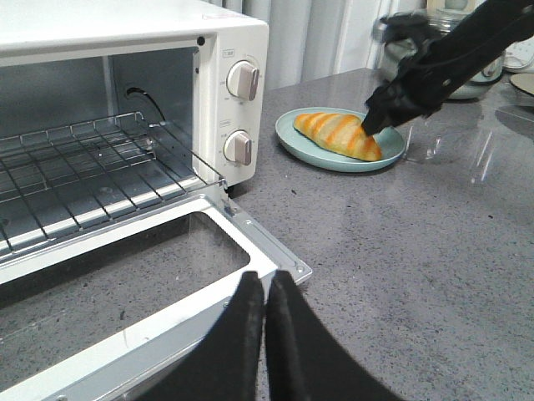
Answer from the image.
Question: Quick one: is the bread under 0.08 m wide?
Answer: yes

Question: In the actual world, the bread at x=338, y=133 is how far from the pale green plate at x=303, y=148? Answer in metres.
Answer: About 0.056 m apart.

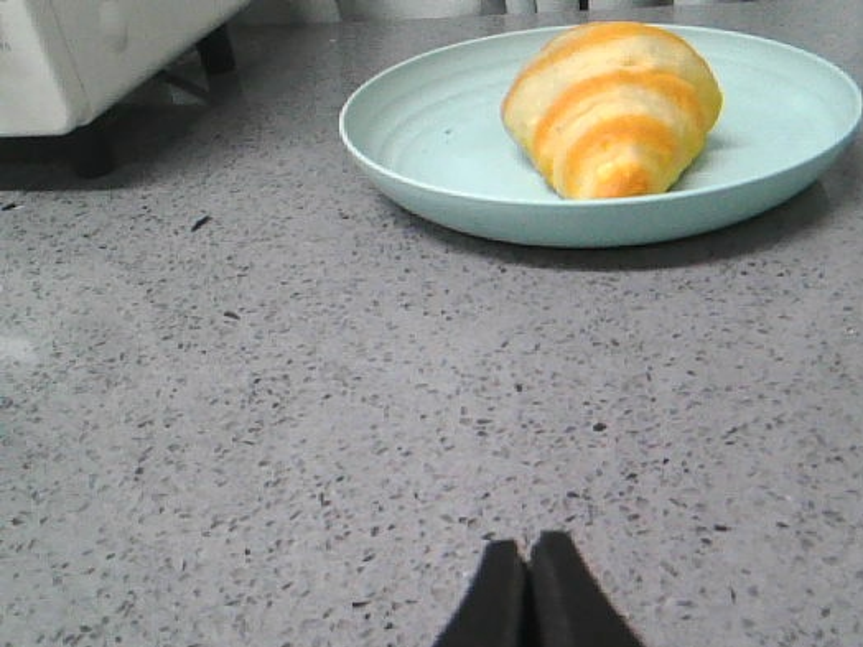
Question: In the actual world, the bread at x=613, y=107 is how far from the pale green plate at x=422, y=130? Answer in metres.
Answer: About 0.111 m apart.

